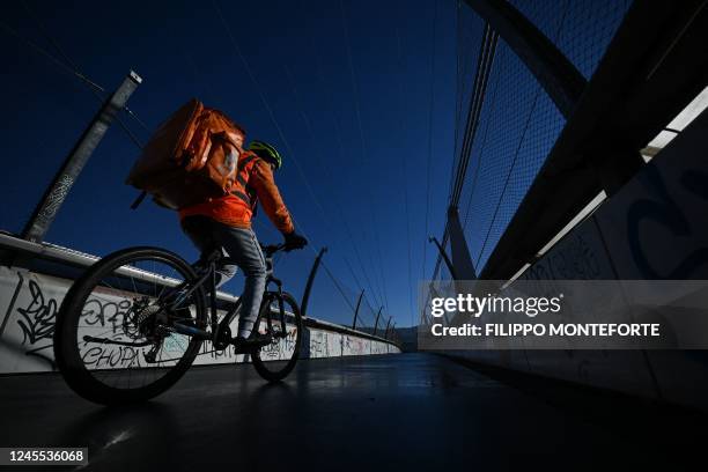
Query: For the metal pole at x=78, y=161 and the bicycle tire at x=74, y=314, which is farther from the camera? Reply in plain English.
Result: Comparing the metal pole at x=78, y=161 with the bicycle tire at x=74, y=314, the object at greater depth is the metal pole.
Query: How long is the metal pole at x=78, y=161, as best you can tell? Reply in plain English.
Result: The true length of the metal pole at x=78, y=161, not its pixel size, is 5.2 feet.
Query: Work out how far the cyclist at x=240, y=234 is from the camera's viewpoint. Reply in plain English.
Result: Looking through the camera, the cyclist at x=240, y=234 is about 6.3 feet away.
